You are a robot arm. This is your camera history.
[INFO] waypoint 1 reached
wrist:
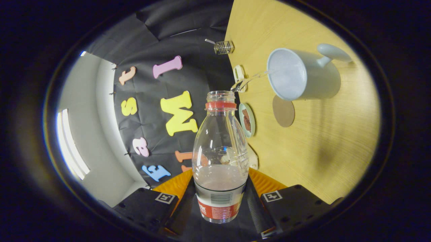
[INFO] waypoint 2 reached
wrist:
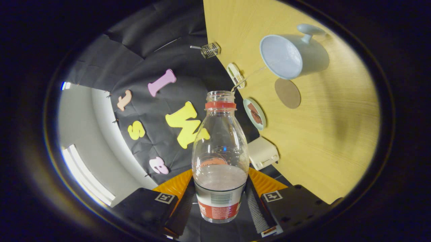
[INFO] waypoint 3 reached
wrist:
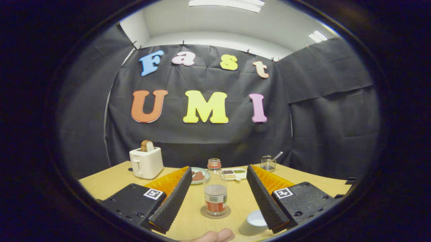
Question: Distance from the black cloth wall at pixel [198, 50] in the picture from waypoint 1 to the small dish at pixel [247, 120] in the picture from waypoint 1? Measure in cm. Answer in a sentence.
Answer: The real-world distance between the small dish at pixel [247, 120] in the picture from waypoint 1 and the black cloth wall at pixel [198, 50] in the picture from waypoint 1 is approximately 75.7 cm.

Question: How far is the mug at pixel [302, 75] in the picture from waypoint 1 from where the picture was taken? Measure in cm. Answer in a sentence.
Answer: Judging by eye, the mug at pixel [302, 75] in the picture from waypoint 1 is 6.5 cm from the camera.

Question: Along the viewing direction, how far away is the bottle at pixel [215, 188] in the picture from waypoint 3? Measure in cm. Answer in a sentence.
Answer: Looking through the camera, the bottle at pixel [215, 188] in the picture from waypoint 3 is about 21.1 cm away.

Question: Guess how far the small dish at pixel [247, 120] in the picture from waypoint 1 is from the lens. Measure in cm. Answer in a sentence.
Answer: The camera is separated from the small dish at pixel [247, 120] in the picture from waypoint 1 by 55.5 cm.

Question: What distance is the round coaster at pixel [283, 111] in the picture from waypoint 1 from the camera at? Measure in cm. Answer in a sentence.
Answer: The round coaster at pixel [283, 111] in the picture from waypoint 1 appears at a camera distance of 27.8 cm.

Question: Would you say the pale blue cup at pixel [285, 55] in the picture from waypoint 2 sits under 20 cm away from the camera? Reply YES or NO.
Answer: YES

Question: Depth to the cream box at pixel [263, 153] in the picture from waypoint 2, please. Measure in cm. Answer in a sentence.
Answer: The image puts the cream box at pixel [263, 153] in the picture from waypoint 2 at a depth of 51.6 cm.

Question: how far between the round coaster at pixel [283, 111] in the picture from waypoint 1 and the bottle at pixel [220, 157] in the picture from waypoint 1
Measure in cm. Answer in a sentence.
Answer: The Euclidean distance from the round coaster at pixel [283, 111] in the picture from waypoint 1 to the bottle at pixel [220, 157] in the picture from waypoint 1 measures 27.4 cm.

